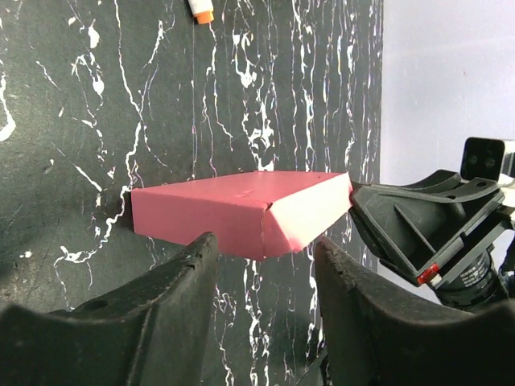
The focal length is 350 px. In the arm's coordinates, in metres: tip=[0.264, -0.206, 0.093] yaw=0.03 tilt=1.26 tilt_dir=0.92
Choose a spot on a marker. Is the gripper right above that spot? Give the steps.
Marker: pixel (206, 19)
Going straight down, the gripper lands at: (239, 235)
Error right in the picture ≈ 0.051 m (as if seen from straight overhead; perspective puts the point's pixel left of the landing spot)
Error up in the picture ≈ 0.127 m
Picture right, in the arm's axes = (cos(yaw), sin(yaw)) = (cos(0.03), sin(0.03)) = (1.000, 0.030)
Picture up, in the arm's axes = (-sin(yaw), cos(yaw)) = (-0.030, 1.000)
Move = error right * picture right + error up * picture up = 0.051 * (1.000, 0.030) + 0.127 * (-0.030, 1.000) = (0.047, 0.129) m
Goal = tip + move = (0.264, -0.206) + (0.047, 0.129) = (0.311, -0.077) m
Length of the move = sqrt(0.047^2 + 0.129^2) = 0.137 m
Lined up (within 0.02 m)? 0.137 >= 0.02, so no
